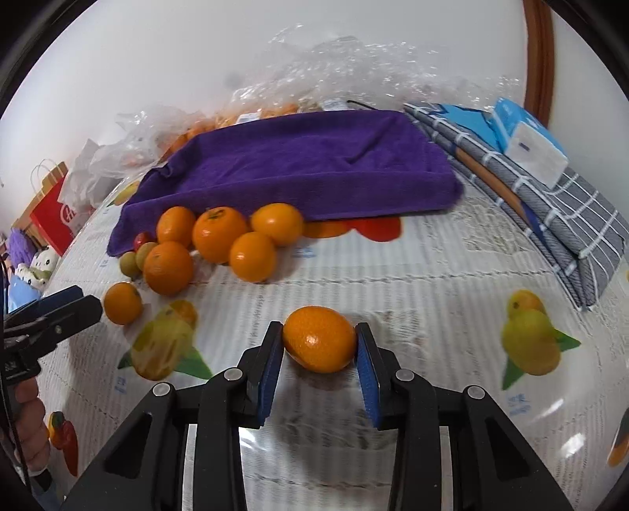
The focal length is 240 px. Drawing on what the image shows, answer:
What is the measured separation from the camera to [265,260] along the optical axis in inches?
5.86

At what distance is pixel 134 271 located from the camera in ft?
0.57

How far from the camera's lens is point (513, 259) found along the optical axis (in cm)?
14.7

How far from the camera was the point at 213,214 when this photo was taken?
0.16 meters

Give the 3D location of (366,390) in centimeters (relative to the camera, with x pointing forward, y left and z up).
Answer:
(8.0, -1.8, -4.5)

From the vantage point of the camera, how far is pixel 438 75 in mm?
314

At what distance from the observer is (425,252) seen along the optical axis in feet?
0.53

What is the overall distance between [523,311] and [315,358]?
14.1 centimetres

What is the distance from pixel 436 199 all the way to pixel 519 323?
0.11m

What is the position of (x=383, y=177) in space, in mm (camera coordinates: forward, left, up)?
(166, -47, 67)

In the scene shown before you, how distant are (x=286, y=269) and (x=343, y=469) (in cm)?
12.9

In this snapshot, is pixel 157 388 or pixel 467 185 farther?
pixel 467 185

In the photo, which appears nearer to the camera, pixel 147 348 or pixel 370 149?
pixel 147 348

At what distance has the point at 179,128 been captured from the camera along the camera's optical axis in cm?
35.5

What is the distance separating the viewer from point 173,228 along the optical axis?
174 mm

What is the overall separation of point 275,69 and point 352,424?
545mm

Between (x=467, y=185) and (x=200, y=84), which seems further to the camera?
(x=200, y=84)

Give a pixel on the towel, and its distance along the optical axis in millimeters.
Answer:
(298, 164), 255 millimeters
